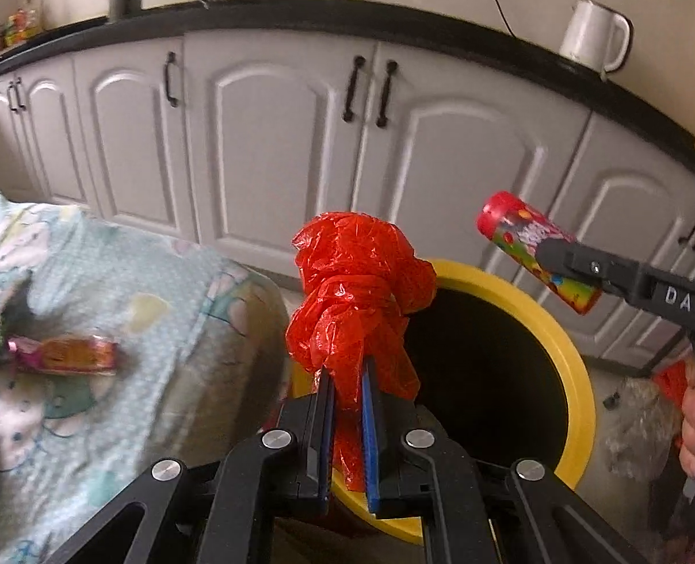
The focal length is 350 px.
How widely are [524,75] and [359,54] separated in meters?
0.28

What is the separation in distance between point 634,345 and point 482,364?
793mm

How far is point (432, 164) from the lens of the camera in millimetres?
623

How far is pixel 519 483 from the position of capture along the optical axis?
0.06m

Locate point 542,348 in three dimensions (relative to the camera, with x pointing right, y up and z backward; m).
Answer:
(0.200, -0.068, -0.320)

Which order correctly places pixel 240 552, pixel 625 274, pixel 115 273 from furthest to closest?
pixel 115 273 > pixel 625 274 > pixel 240 552

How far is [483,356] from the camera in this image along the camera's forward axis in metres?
0.38

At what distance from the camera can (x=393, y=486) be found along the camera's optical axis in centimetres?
6.6

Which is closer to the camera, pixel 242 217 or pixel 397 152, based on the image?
pixel 397 152

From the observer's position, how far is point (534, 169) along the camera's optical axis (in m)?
0.57

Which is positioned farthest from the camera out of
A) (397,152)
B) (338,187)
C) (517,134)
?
(338,187)

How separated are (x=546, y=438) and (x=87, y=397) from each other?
1.230 ft

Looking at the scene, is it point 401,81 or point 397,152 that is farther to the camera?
point 397,152

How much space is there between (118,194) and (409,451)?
42.46 inches

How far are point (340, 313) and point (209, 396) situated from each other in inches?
4.30

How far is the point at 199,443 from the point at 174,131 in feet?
2.45

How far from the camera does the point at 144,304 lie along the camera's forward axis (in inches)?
8.41

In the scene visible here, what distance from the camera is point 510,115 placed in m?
0.52

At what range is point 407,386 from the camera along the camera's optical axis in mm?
130

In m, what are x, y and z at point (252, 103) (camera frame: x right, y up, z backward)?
(-0.185, 0.351, -0.616)

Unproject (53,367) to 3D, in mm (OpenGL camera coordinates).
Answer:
(-177, -51, -154)

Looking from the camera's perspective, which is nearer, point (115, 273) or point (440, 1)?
point (115, 273)

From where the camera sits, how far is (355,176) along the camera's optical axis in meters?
0.68
